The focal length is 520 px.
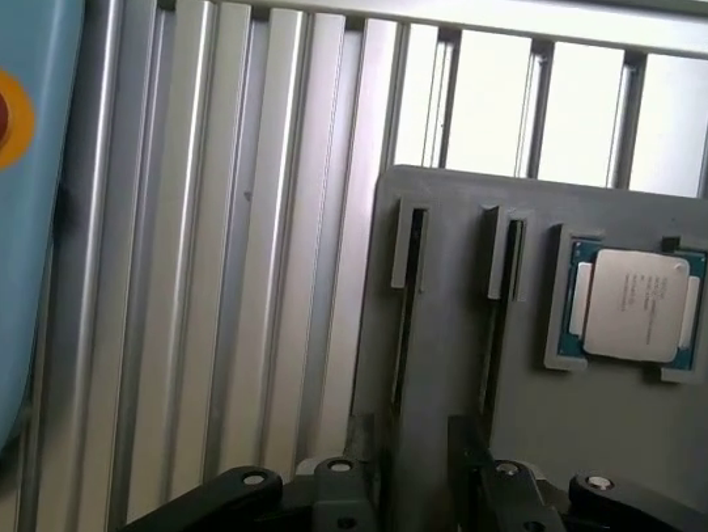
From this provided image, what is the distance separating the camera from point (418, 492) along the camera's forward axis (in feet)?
0.704

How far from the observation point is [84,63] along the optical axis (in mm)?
227

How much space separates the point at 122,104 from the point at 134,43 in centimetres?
2.6

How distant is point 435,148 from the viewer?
0.223 metres

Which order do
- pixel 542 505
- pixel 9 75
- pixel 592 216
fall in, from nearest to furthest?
pixel 542 505
pixel 9 75
pixel 592 216

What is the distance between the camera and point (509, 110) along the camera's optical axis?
0.726ft

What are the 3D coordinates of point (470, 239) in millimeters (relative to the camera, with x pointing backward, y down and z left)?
(-214, -11, -49)

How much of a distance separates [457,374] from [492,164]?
0.297 feet

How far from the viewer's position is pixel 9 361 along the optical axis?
0.623ft

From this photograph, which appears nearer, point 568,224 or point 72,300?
point 568,224

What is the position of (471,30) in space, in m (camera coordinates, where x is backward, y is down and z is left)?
(-0.222, -0.100, -0.050)

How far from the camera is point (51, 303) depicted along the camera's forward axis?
8.99 inches

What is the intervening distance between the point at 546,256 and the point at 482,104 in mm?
70

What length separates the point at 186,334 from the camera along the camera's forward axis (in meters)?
0.227

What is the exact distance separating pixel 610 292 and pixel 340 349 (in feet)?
0.367

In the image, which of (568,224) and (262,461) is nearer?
(568,224)

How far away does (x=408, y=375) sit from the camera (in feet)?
0.706

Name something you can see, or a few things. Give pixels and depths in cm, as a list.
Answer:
- moulded grey holder [460, 228]: 21.4 cm
- gray holder [630, 450]: 21.1 cm
